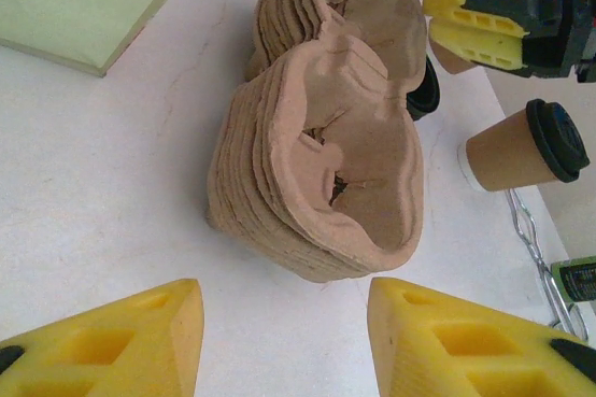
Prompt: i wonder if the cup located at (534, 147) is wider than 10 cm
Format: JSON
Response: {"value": false}

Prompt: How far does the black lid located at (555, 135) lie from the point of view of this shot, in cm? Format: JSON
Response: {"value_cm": 39.5}

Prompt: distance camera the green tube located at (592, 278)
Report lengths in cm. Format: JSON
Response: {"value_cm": 48.7}

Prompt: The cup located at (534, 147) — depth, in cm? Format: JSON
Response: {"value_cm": 40.4}

